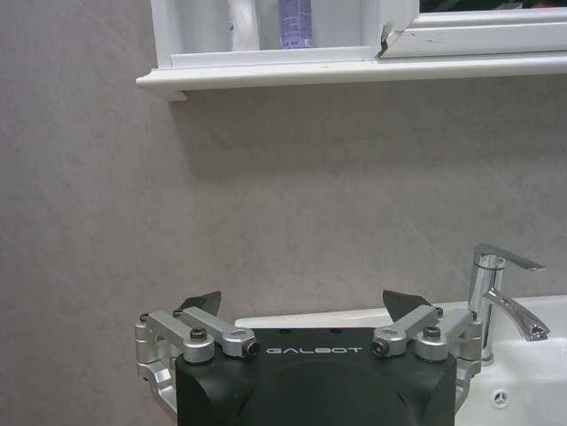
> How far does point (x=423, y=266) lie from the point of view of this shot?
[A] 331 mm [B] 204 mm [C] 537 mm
C
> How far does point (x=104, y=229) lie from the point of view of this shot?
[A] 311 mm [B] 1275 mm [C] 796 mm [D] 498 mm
D
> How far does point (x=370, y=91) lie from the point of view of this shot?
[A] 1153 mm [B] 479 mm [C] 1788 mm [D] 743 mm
B
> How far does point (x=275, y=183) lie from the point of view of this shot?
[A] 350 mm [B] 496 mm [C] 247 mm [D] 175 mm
B
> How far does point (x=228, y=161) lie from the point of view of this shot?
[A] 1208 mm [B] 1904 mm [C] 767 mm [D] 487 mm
D
